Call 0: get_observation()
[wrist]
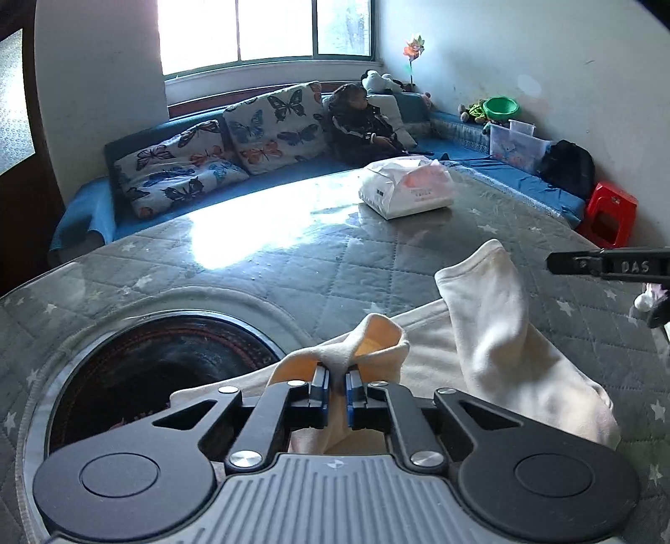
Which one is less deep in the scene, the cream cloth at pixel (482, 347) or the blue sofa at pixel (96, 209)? That would be the cream cloth.
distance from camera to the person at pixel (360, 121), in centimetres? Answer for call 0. 163.6 cm, roughly.
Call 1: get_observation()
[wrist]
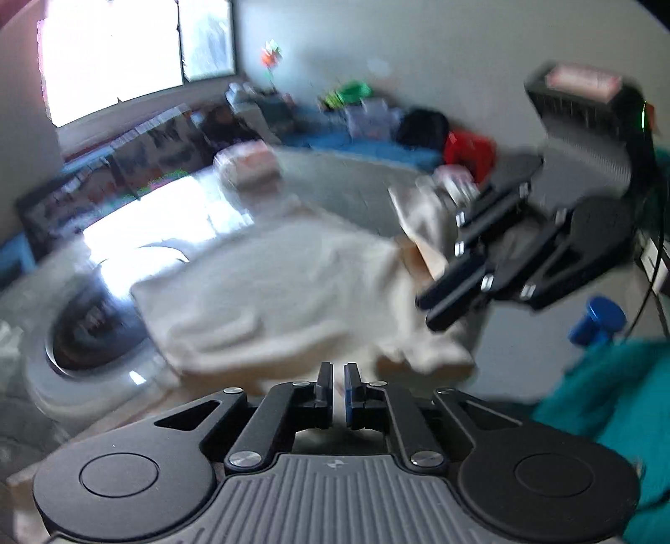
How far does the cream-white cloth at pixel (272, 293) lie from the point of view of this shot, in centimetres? The depth is 31.6 cm.
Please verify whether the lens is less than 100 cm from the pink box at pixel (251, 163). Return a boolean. true
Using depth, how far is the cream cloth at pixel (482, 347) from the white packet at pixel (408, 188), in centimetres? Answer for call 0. It's about 25.1 cm.
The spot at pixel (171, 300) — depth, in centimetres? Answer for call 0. Roughly 28.4 cm from the viewpoint.
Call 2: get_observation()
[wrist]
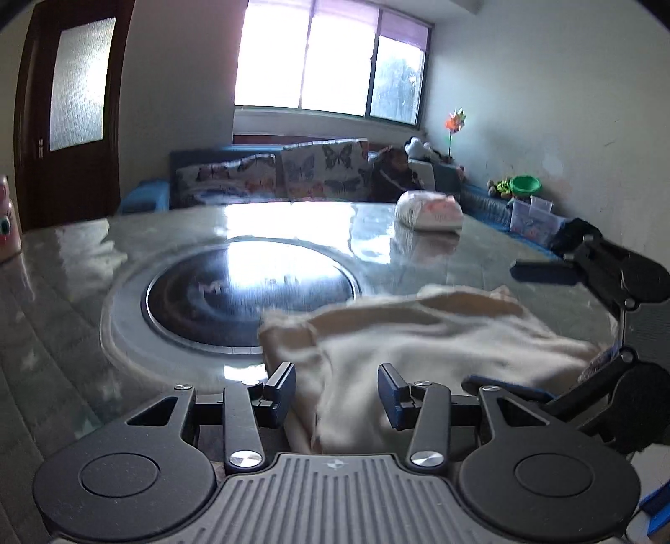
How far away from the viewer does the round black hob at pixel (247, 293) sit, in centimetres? Maybe 31.0 cm.
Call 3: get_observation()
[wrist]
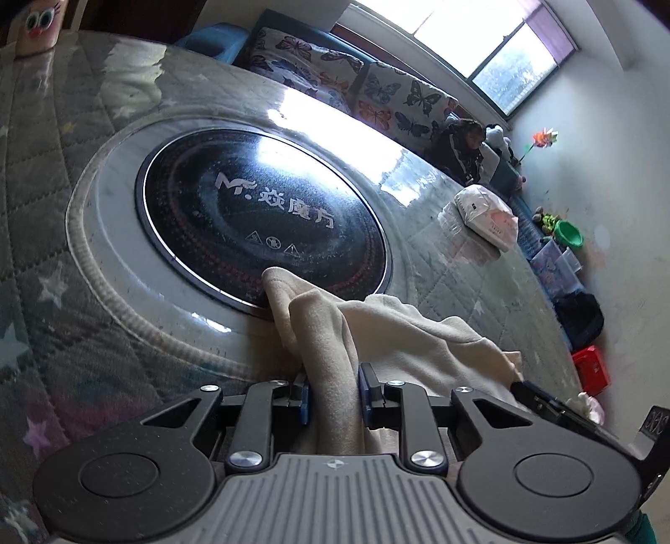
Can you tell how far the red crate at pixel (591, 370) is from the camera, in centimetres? It's roughly 134.2 cm from the lens.
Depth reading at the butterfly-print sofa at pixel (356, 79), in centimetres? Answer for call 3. It's about 143.9 cm away.
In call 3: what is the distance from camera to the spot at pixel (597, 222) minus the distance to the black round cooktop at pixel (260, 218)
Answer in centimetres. 141.4 cm more distance.
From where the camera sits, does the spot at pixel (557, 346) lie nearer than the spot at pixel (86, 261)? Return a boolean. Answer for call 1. false
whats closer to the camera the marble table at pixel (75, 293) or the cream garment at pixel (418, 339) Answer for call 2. The cream garment, I think.
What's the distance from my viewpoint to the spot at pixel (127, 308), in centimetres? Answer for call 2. The depth is 25.6 cm.
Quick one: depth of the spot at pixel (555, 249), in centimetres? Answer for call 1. 14.8 cm.
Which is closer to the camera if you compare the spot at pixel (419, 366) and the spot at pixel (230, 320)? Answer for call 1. The spot at pixel (419, 366) sits closer.
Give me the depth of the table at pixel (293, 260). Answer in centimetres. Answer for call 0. Roughly 33.0 cm.
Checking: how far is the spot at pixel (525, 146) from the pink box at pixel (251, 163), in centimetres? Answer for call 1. approx 193.8 cm
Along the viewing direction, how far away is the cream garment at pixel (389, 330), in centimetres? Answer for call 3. That's 19.6 cm.
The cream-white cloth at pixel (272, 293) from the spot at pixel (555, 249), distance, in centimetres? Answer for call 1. Around 25.8 cm.
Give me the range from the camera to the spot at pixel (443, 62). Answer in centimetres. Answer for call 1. Estimated at 161.4 cm.
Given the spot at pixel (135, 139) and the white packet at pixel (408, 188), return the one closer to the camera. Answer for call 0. It's the white packet at pixel (408, 188).
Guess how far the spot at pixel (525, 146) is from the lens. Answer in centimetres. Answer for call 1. Close to 164.7 cm.
